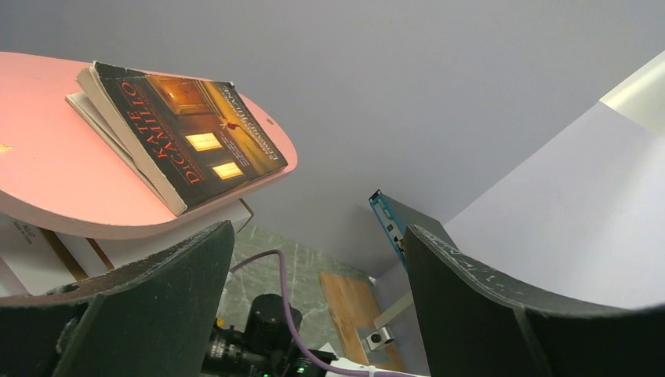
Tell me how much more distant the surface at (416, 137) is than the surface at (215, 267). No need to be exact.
751 millimetres.
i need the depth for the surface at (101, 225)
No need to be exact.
209 millimetres.
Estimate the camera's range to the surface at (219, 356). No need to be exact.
444 millimetres.
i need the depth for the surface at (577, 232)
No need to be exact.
835 millimetres.
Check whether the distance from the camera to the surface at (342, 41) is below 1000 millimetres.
Yep.
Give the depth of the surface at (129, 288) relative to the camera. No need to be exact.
75 millimetres.
